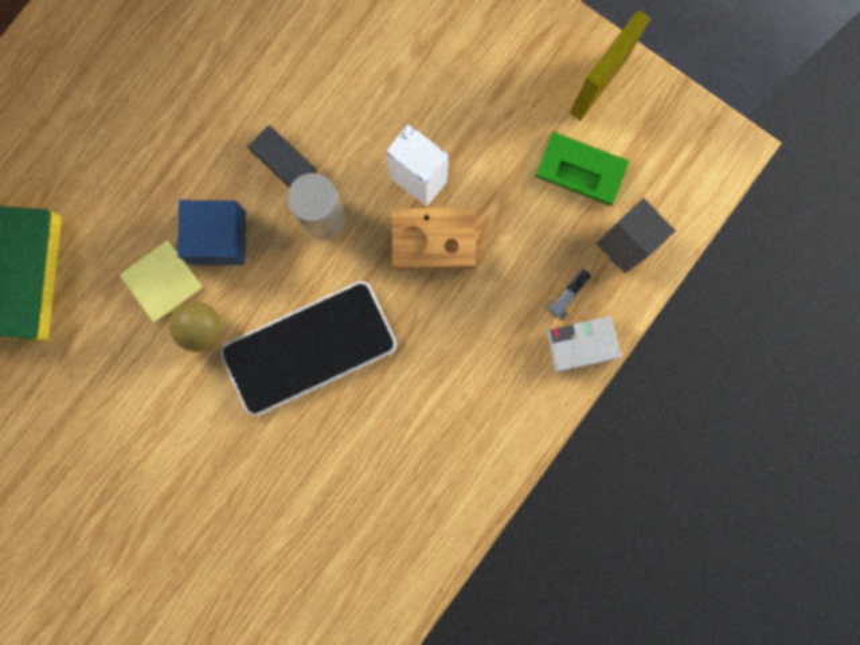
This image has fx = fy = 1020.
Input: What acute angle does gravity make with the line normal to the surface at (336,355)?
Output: 0 degrees
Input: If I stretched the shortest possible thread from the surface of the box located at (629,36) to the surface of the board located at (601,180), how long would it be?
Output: 2 centimetres
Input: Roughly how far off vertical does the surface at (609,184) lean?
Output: 90 degrees
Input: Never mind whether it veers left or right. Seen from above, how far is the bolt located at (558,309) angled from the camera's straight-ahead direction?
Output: 40 degrees
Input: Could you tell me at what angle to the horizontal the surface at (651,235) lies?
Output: 0 degrees
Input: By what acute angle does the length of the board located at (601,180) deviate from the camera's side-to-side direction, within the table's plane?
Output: 22 degrees
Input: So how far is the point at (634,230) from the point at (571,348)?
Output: 13 centimetres
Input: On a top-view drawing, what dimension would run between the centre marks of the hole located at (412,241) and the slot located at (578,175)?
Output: 16 centimetres
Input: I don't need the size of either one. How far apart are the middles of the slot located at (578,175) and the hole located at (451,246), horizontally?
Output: 13 centimetres
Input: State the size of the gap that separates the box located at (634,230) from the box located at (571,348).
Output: 4 centimetres
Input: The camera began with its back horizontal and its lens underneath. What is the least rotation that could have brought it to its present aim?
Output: 5 degrees
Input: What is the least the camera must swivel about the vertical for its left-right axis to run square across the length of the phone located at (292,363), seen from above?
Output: 64 degrees
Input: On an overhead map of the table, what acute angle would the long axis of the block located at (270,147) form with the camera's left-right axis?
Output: 43 degrees
